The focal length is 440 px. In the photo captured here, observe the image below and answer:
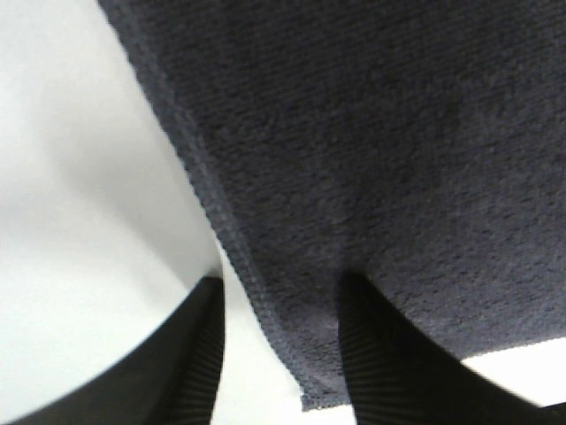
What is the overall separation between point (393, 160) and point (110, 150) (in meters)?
0.063

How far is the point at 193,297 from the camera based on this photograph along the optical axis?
4.02 inches

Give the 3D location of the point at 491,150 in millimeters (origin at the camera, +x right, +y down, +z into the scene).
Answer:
(49, -10, 102)

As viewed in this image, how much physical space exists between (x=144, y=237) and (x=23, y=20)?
0.054 meters

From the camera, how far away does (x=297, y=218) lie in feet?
0.358

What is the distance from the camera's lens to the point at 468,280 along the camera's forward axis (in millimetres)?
129

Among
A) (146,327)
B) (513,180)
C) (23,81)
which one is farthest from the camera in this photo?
(146,327)

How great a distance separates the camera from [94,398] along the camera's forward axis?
65 mm

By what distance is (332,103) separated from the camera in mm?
91

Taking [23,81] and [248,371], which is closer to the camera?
[23,81]

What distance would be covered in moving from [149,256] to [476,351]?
0.115 meters

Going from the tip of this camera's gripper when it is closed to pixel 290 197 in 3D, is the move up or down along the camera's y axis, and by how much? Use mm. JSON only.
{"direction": "up", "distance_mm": 31}

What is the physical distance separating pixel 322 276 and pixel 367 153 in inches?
1.60

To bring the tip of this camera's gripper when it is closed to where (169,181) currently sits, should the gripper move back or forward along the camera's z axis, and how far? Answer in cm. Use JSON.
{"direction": "back", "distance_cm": 2.1}

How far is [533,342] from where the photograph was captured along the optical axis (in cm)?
15.1

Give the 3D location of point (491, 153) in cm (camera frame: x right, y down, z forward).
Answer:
(4.9, -0.9, 10.2)

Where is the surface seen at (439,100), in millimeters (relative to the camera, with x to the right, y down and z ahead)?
(34, -20, 93)

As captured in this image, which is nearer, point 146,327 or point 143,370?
point 143,370

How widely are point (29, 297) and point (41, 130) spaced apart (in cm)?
5.4

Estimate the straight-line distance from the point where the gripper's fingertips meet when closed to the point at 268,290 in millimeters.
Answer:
6

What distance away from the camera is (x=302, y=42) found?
0.274ft

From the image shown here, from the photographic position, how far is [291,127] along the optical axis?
9.4cm

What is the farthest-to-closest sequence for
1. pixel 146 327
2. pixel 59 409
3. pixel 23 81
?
pixel 146 327, pixel 23 81, pixel 59 409

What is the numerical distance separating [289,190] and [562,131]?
0.208 feet

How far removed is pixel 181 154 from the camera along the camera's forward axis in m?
0.096

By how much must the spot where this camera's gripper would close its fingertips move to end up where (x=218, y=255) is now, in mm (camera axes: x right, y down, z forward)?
(-16, -15, -5)

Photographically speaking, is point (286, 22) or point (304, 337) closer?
point (286, 22)
